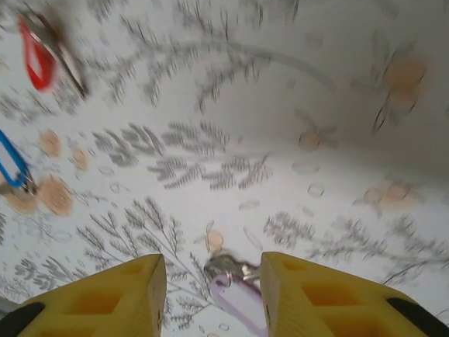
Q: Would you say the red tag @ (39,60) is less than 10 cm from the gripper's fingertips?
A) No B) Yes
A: A
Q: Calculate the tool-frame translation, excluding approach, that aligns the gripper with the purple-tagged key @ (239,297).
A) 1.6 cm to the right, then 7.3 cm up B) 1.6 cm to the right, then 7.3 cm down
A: B
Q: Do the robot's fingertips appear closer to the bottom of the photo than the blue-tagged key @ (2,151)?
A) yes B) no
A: A
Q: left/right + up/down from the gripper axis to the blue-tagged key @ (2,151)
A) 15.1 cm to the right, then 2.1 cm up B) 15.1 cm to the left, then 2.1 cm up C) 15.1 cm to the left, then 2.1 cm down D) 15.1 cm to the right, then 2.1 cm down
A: C
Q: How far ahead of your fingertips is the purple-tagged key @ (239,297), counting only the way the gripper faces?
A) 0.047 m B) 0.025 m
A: A
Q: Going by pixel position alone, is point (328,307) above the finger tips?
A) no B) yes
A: A
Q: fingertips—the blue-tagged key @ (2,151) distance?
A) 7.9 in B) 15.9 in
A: A
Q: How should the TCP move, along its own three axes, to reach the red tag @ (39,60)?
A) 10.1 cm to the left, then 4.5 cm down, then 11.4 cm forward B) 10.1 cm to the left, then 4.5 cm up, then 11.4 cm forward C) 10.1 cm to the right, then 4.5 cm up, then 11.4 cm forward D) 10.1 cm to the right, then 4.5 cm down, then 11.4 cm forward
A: B
